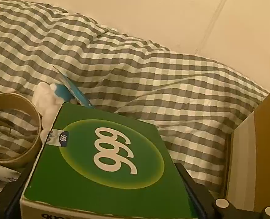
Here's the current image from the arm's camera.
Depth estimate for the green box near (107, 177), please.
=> 0.080m
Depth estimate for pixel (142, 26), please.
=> 0.305m
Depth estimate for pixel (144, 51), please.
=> 0.269m
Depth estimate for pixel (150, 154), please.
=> 0.108m
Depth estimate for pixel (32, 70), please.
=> 0.215m
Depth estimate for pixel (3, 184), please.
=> 0.134m
